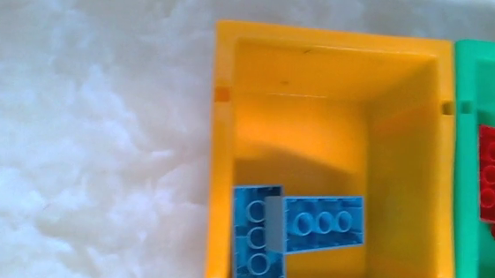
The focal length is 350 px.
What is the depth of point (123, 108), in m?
0.226
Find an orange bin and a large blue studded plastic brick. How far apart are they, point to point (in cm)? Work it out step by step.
Orange bin: at (325, 113), depth ~ 24.2 cm
Large blue studded plastic brick: at (258, 267), depth ~ 21.0 cm
Gap across the image ~ 11.0 cm
Depth gap = 24.2 - 21.0 = 3.2 cm
Total distance = sqrt(gap across the image**2 + depth gap**2) = sqrt(11.0**2 + 3.2**2) = 11.5 cm
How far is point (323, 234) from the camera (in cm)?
21.2
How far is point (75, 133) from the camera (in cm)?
22.2
